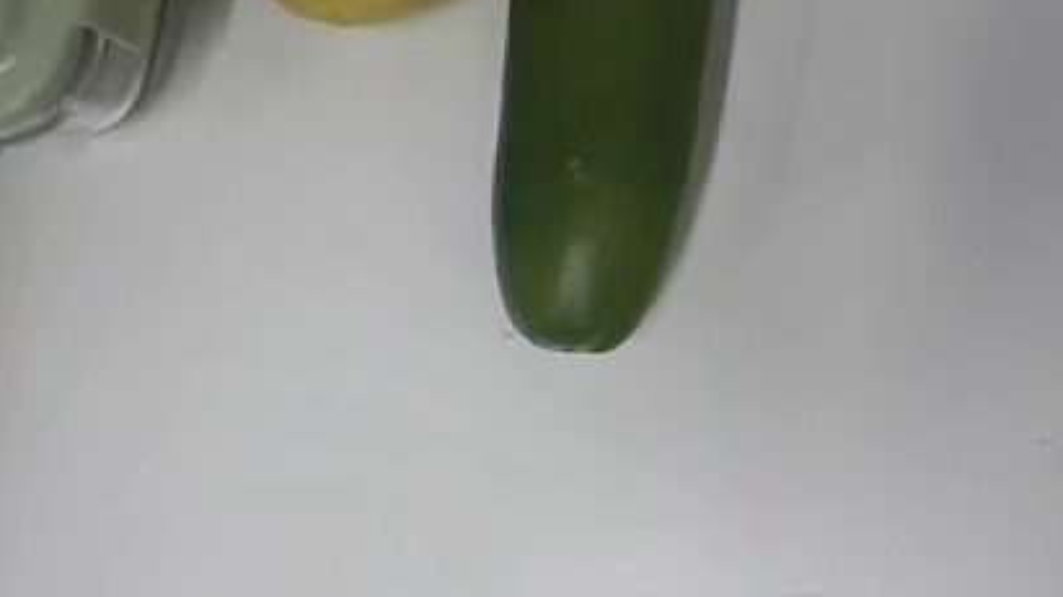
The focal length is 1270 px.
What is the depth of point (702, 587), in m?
0.300
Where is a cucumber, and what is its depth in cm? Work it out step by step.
Pixel: (603, 86)
Opposite edges: (504, 88), (700, 107)
Span in the image = √((700 - 504)² + (107 - 88)²) = 197 px
Actual span ≈ 4.4 cm
Depth = focal length × actual span / span in the image = 1270 × 4.4 / 197 = 28.4 cm
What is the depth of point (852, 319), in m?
0.294
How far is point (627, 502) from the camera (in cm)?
30.5
